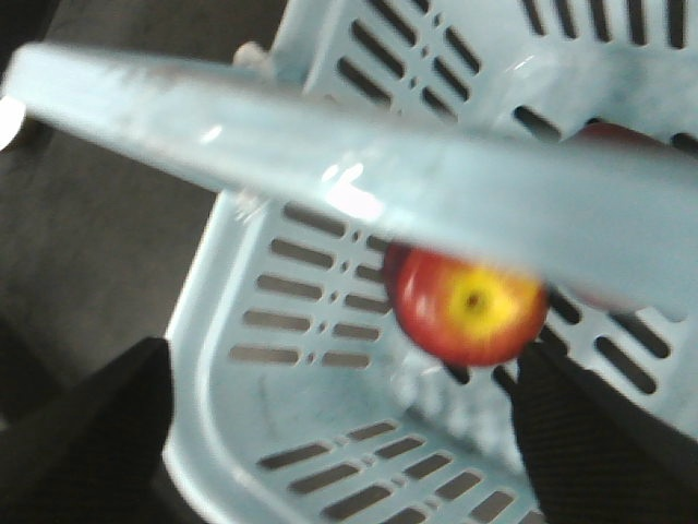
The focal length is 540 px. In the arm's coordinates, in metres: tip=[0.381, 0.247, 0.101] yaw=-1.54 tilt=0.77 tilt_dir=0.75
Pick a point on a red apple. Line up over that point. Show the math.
Red apple: pixel (467, 308)
Spot straight below the gripper: (514, 365)
Error right in the picture: about -0.013 m
Error up in the picture: about 0.023 m
Picture right, in the arm's axes = (cos(yaw), sin(yaw)) = (cos(-1.54), sin(-1.54)) = (0.031, -1.000)
Picture up, in the arm's axes = (-sin(yaw), cos(yaw)) = (1.000, 0.031)
Move = error right * picture right + error up * picture up = -0.013 * (0.031, -1.000) + 0.023 * (1.000, 0.031) = (0.023, 0.014) m
Goal = tip + move = (0.381, 0.247) + (0.023, 0.014) = (0.404, 0.261) m
Distance to move = sqrt(0.023^2 + 0.014^2) = 0.027 m
Lined up to begin with (within 0.02 m)? 0.027 >= 0.02, so no
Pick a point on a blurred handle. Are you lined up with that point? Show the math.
Blurred handle: pixel (360, 163)
Spot straight below the gripper: (514, 365)
Error right in the picture: about 0.021 m, after correcting for the viewing angle (in raw pixels, the point is left of the landing spot)
Error up in the picture: about 0.036 m
Picture right, in the arm's axes = (cos(yaw), sin(yaw)) = (cos(-1.54), sin(-1.54)) = (0.031, -1.000)
Picture up, in the arm's axes = (-sin(yaw), cos(yaw)) = (1.000, 0.031)
Move = error right * picture right + error up * picture up = 0.021 * (0.031, -1.000) + 0.036 * (1.000, 0.031) = (0.037, -0.020) m
Goal = tip + move = (0.381, 0.247) + (0.037, -0.020) = (0.418, 0.227) m
Distance to move = sqrt(0.037^2 + (-0.020)^2) = 0.042 m
Lined up (within 0.02 m)? 0.042 >= 0.02, so no
